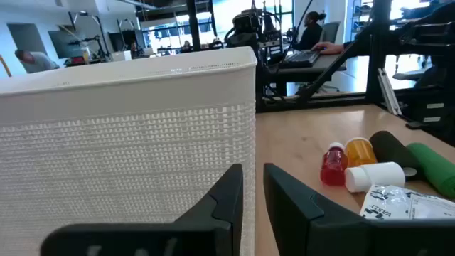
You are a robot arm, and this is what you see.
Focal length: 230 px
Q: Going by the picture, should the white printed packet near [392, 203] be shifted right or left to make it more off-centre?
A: right
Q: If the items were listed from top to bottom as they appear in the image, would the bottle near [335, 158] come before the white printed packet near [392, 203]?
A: yes
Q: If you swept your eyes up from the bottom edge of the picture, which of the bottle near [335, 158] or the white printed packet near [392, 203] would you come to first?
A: the white printed packet
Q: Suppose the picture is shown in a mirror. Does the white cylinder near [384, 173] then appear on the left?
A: yes
